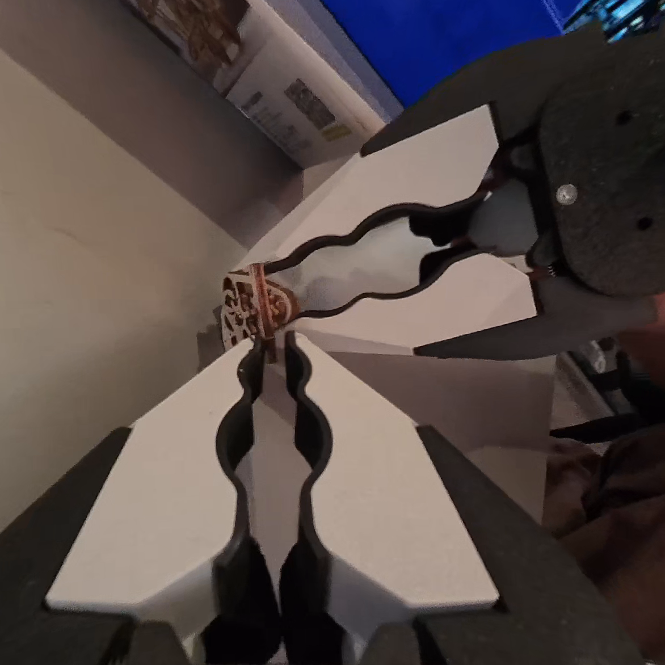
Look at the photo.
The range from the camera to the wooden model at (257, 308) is 5.8 inches.
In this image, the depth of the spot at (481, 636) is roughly 2.3 inches.
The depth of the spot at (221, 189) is 8.7 inches.
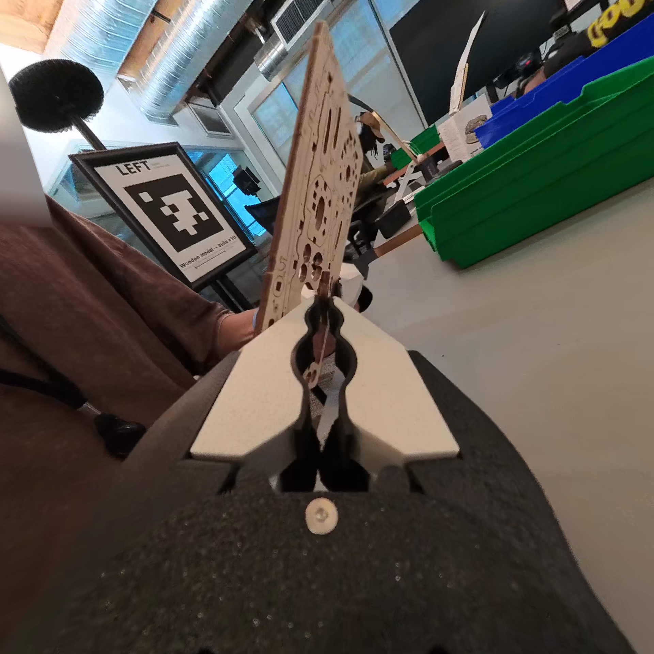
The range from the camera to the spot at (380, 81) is 153.9 inches.
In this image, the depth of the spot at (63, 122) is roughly 52.5 inches.
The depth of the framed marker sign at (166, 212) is 23.4 inches.
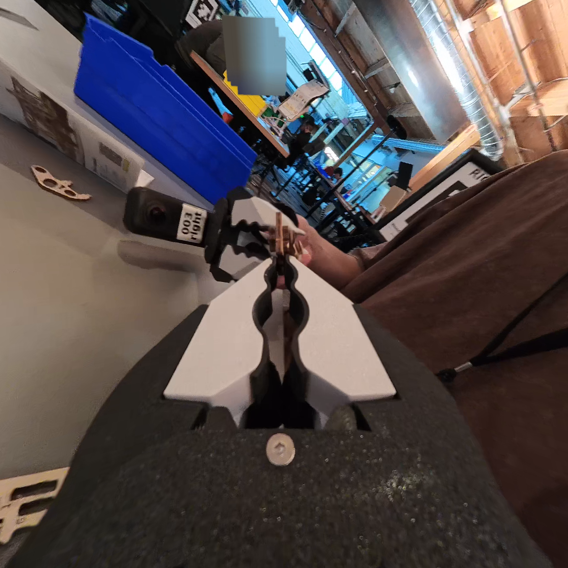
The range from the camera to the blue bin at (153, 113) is 14.8 inches.
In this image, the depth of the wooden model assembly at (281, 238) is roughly 5.4 inches.
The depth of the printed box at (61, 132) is 9.2 inches.
